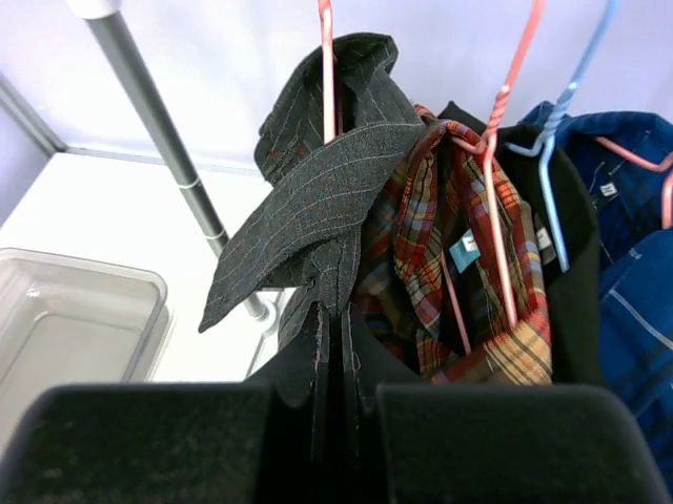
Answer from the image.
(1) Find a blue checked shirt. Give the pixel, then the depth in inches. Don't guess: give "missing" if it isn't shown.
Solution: (x=631, y=263), 8.4 inches
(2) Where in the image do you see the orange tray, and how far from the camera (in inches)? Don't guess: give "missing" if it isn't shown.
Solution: missing
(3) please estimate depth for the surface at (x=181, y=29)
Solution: Around 22.7 inches.
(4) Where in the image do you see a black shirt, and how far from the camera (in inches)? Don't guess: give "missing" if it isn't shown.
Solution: (x=573, y=242), 8.3 inches
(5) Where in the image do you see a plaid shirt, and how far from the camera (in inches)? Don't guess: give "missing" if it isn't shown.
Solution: (x=421, y=242), 12.9 inches
